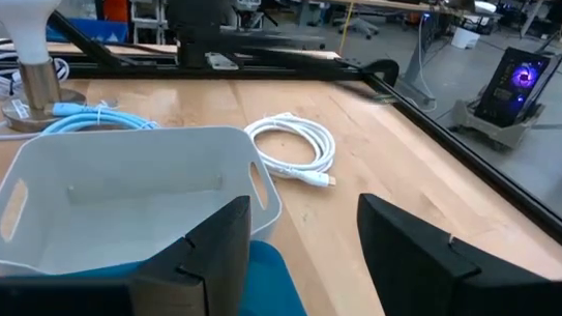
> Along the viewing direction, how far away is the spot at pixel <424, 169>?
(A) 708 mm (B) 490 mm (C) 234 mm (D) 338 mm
B
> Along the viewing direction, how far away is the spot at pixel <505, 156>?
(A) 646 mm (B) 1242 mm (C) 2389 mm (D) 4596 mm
C
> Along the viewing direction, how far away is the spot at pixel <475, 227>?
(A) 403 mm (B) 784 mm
A
